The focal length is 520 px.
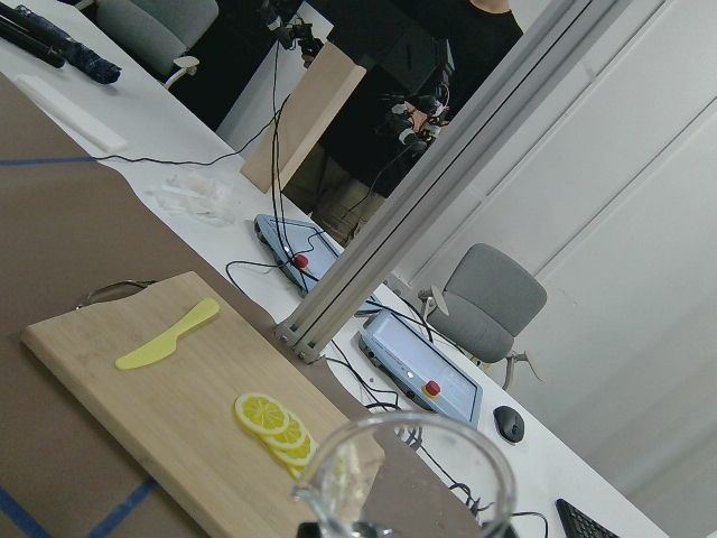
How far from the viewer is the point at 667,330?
2.39m

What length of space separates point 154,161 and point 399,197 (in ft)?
2.27

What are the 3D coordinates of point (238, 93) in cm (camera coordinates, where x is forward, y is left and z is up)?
(251.6, 59.1, 84.4)

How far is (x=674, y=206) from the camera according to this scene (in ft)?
7.39

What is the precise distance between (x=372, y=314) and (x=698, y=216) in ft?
6.00

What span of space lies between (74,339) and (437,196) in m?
0.40

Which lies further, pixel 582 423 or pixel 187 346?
pixel 582 423

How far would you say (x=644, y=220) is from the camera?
229.8 cm

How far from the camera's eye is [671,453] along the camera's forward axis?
2.21m

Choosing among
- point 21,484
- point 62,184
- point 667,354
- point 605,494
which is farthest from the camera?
point 667,354

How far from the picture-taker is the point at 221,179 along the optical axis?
123.2cm

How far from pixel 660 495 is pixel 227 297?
2.30 metres

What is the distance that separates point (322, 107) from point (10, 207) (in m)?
0.82

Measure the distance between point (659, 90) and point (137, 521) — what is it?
2.45 meters

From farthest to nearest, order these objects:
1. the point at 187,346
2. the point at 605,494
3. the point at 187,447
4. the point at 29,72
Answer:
the point at 605,494 > the point at 29,72 > the point at 187,346 > the point at 187,447

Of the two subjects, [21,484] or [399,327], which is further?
[399,327]

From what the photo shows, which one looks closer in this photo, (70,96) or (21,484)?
(21,484)

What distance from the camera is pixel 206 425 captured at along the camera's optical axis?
48.8 cm

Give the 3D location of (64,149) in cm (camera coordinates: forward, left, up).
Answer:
(71.6, 40.9, 16.3)

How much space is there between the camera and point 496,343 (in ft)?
7.14

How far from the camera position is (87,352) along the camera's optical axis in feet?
1.52

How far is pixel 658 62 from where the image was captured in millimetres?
2131

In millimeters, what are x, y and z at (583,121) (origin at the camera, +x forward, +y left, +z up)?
(2266, -977, 638)
